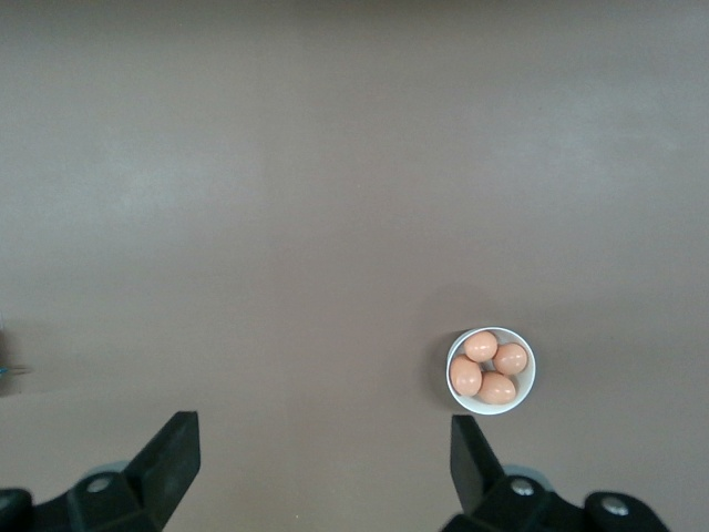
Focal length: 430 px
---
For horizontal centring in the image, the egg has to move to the left.
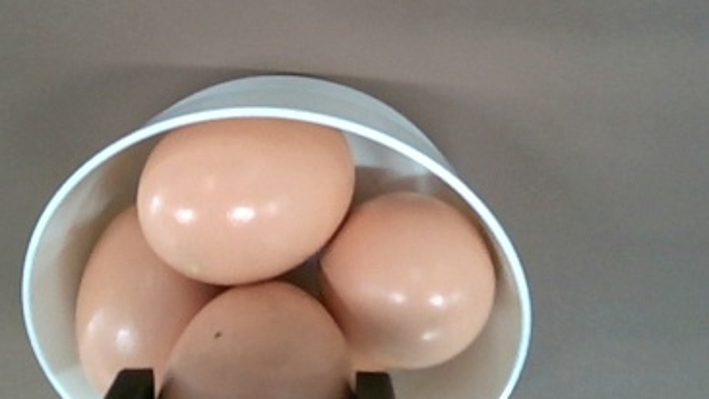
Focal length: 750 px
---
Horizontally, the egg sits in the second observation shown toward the left.
